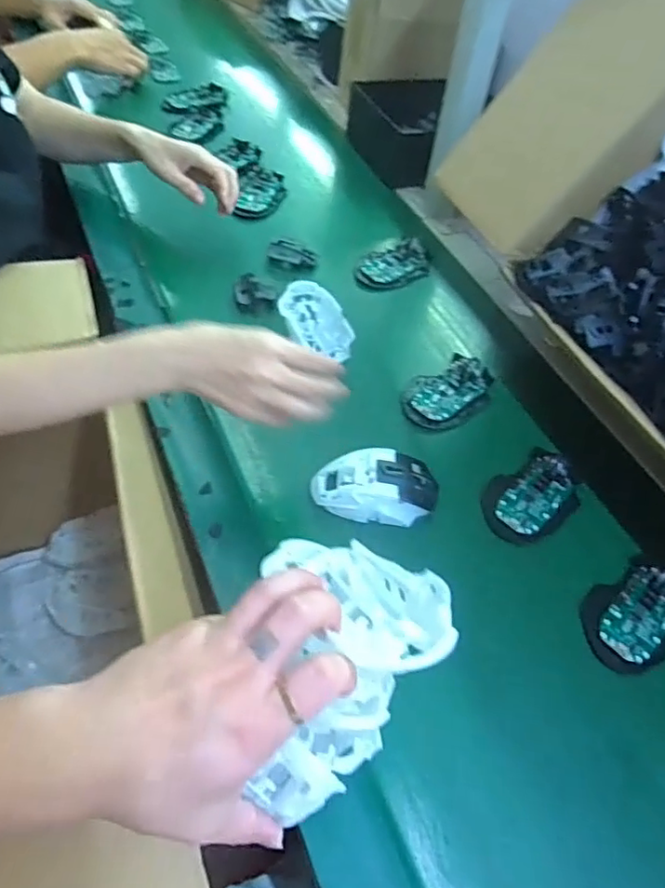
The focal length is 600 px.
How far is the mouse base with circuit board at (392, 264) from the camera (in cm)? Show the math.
Opposite edges: (356, 282), (426, 250)
True size ~ 10.4 cm
Apparent size = sqrt((426 - 356)**2 + (282 - 250)**2) = 77 px
Depth = focal length * true size / apparent size = 600 * 10.4 / 77 = 81.0 cm
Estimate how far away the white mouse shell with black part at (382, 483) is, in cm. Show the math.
Opposite edges: (310, 481), (438, 494)
True size ~ 12.2 cm
Apparent size = sqrt((438 - 310)**2 + (494 - 481)**2) = 129 px
Depth = focal length * true size / apparent size = 600 * 12.2 / 129 = 56.7 cm
